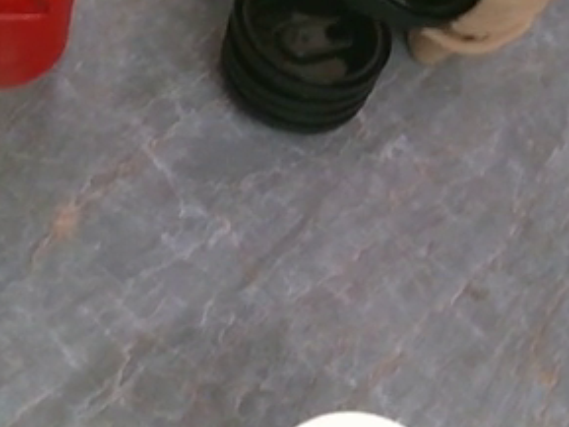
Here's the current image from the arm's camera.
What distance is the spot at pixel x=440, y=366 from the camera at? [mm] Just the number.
428
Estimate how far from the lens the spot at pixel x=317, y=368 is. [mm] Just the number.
400
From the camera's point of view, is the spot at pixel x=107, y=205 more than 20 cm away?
yes
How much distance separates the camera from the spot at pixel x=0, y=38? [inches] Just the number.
14.4
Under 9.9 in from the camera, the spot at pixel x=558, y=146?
no
